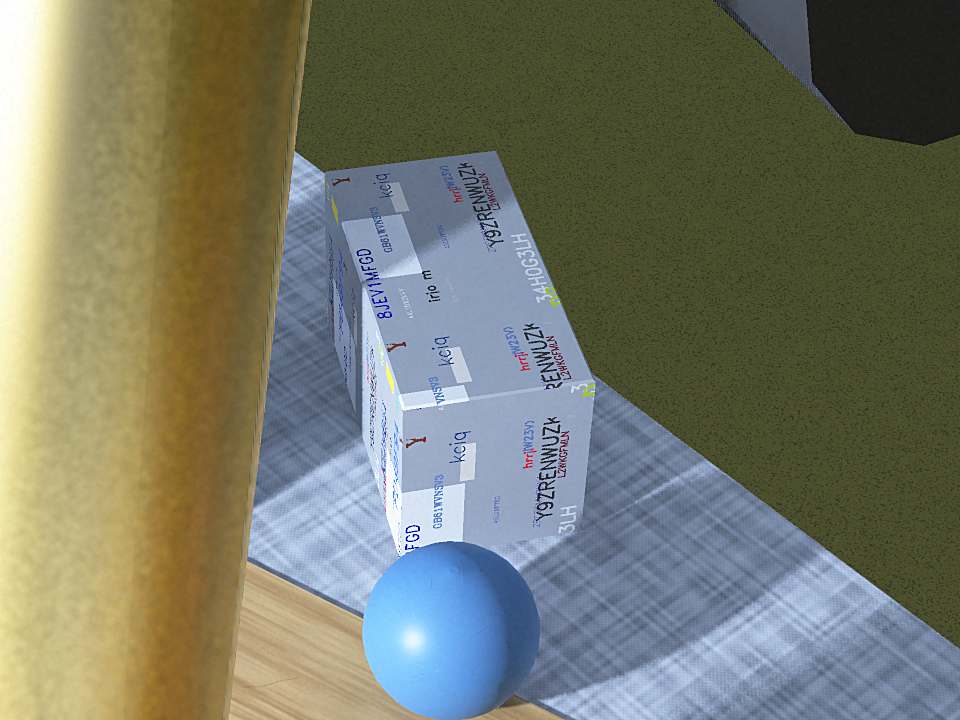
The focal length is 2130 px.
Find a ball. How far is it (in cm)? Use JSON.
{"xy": [451, 630], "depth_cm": 65.2}
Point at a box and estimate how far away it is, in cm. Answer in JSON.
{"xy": [456, 353], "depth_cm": 71.2}
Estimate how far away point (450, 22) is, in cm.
220.5
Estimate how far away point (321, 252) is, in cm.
86.5
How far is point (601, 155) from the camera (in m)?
2.044
